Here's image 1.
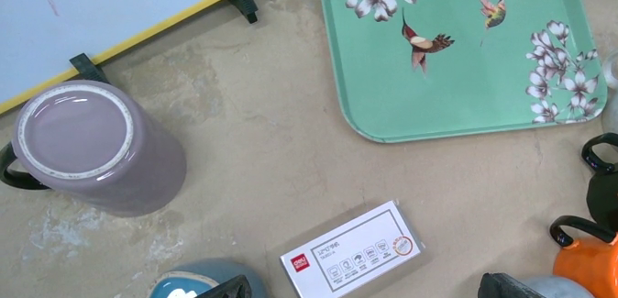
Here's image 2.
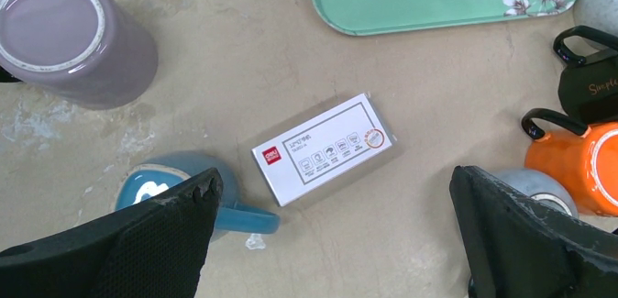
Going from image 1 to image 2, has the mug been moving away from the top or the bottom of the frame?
The bottom
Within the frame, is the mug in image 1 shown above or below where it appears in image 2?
Below
